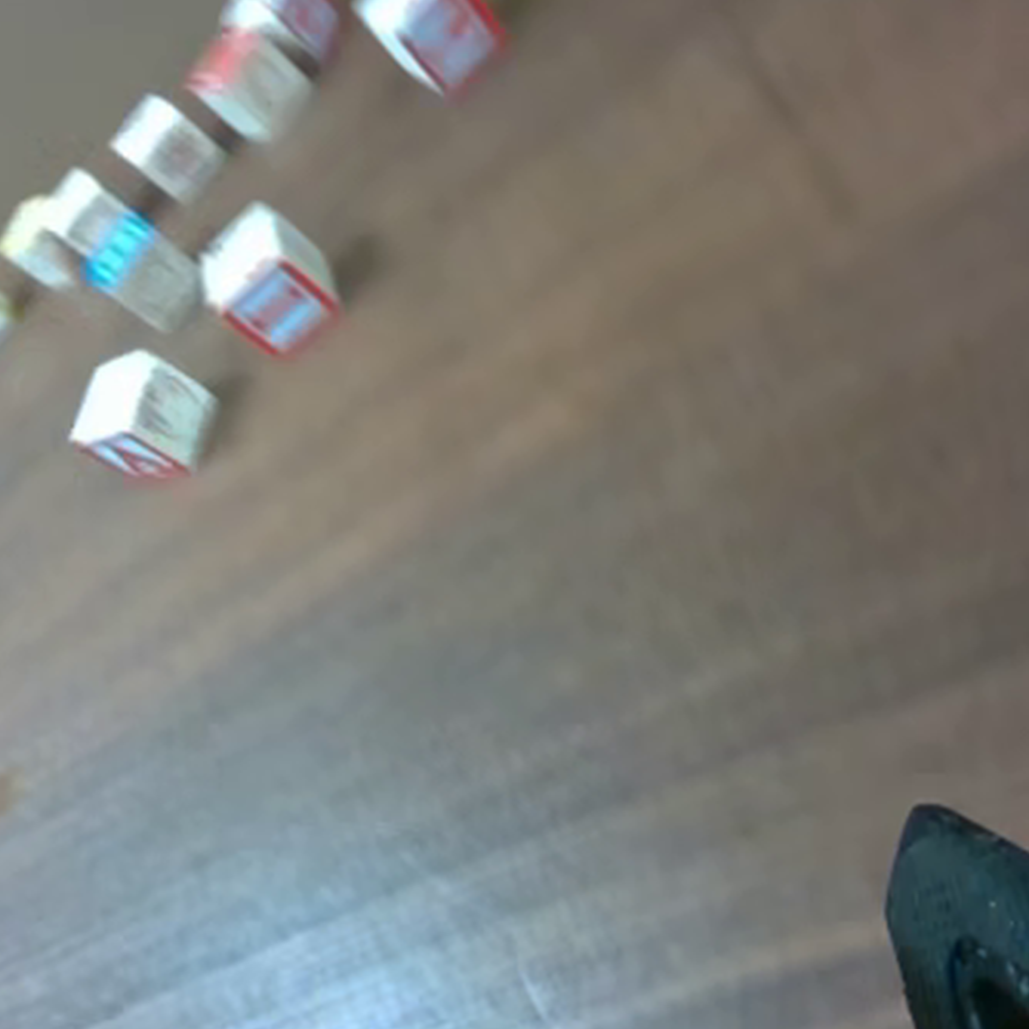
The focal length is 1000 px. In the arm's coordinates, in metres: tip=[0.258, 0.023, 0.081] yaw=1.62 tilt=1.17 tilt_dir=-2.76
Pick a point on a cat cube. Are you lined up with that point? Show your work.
Cat cube: pixel (266, 272)
Going straight down, the gripper lands at: (766, 994)
Offset right in the image ≈ -0.104 m
Offset up in the image ≈ 0.206 m
Image right, in the arm's axes = (cos(yaw), sin(yaw)) = (cos(1.62), sin(1.62)) = (-0.049, 0.999)
Image up, in the arm's axes = (-sin(yaw), cos(yaw)) = (-0.999, -0.049)
Move = offset right × image right + offset up × image up = -0.104 × (-0.049, 0.999) + 0.206 × (-0.999, -0.049) = (-0.201, -0.114) m
New position = tip + move = (0.258, 0.023) + (-0.201, -0.114) = (0.057, -0.091) m
Length of the move = √((-0.201)² + (-0.114)²) = 0.231 m
Lined up (within 0.02 m)? 0.231 ≥ 0.02, so no
